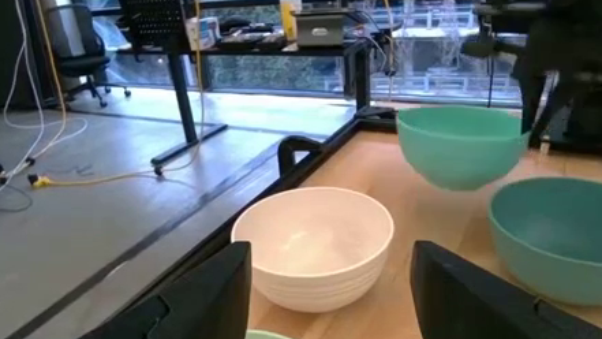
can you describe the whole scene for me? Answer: it looks like a robotics lab or workshop, with a light wood table edged in black and several bowls at it. dark gripper fingers reach in from the bottom, and another black device is by a green bowl at the upper right. behind the table there's a grey floor with cables, an office chair, a cluttered desk and large windows.
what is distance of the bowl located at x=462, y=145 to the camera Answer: 0.45 metres
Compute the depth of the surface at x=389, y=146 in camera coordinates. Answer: 0.75 metres
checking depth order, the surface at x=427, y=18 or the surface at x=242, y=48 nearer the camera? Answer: the surface at x=242, y=48
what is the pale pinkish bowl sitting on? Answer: it's sitting on the wooden tabletop.
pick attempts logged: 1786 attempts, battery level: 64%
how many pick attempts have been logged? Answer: 1786 attempts
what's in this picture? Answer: a few bowls in pale pinkish cream and shades of green at a wooden tabletop, with black gripper fingers in front and a workspace with big windows behind.
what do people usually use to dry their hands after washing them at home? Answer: a hand towel
